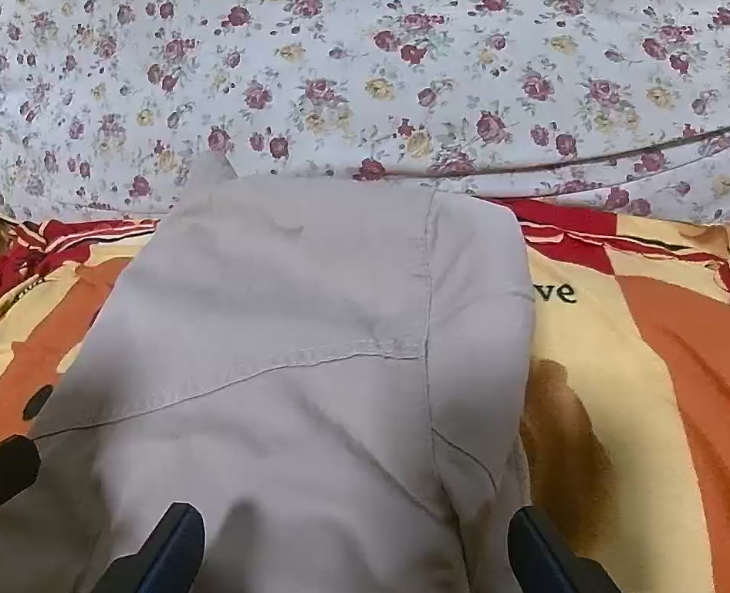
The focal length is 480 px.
Q: Which has the larger distance to the camera, the spot at (370, 167) or the spot at (701, 466)?
A: The spot at (370, 167) is further away.
Q: depth of the spot at (75, 182) relative to the spot at (26, 295), how much more
Answer in m. Roughly is fine.
A: The spot at (75, 182) is 0.09 m farther back.
Q: What is the Euclidean distance between the spot at (99, 534) and the spot at (370, 167), in m? Roughly is fine.
A: Around 0.36 m.
Q: In terms of depth, which comes first from the camera: the spot at (263, 29) or the spot at (99, 534)?
A: The nearer one is the spot at (99, 534).
Q: Let me know the depth of the spot at (711, 273). Answer in m. Roughly is fine.
A: It's about 0.32 m away.
